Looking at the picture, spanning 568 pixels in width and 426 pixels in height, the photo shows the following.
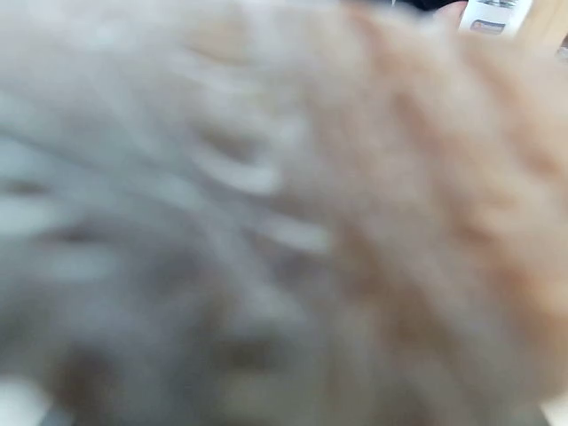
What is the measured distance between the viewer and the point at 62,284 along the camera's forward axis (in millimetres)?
82

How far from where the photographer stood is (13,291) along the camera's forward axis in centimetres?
7.9

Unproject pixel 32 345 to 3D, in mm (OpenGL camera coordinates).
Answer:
(-69, -32, -72)

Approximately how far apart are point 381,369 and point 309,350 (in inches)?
0.50

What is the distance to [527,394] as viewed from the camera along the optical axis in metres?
0.07

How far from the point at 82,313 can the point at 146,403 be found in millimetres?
44

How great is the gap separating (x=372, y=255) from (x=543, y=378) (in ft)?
0.18

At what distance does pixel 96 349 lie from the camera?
73 mm

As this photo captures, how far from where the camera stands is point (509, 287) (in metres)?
0.06

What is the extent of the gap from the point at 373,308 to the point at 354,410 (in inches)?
0.68

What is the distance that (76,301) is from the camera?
80 millimetres

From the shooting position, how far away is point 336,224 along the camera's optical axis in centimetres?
7.1

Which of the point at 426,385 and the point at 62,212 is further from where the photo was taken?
the point at 62,212

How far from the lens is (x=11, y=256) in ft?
0.28

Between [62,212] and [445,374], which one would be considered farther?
[62,212]

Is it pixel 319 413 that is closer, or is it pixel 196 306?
pixel 319 413

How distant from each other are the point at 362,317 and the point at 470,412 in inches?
1.30

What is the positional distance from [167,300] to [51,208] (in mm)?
42

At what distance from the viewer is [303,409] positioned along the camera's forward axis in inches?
1.71

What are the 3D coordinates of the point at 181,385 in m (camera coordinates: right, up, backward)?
(-0.021, -0.031, -0.052)

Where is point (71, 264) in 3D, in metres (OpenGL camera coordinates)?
(-0.069, -0.012, -0.086)
